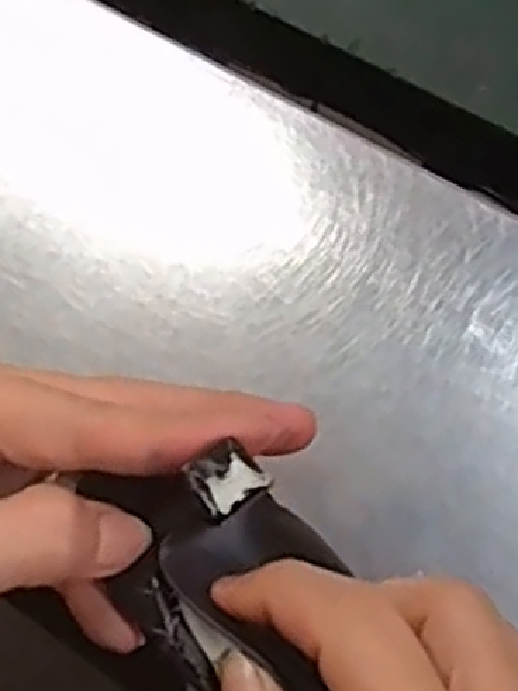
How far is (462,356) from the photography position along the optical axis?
37.0 centimetres

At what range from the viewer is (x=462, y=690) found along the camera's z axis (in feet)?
0.75

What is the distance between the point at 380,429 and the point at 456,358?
39mm

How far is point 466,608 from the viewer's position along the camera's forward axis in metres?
0.24

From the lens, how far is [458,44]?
0.42m

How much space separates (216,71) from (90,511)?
0.21 meters

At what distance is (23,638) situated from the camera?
0.46 metres

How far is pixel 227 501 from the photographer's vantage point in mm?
239

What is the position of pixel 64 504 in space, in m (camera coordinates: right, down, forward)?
(-0.045, 0.037, 0.243)

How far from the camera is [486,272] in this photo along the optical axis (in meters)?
0.38

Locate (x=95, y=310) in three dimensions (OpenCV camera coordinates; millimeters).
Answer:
(-62, -14, 388)

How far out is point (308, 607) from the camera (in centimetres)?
22.7

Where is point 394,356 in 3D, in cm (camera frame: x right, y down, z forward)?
(5.0, 0.4, 37.2)

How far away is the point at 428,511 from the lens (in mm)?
362
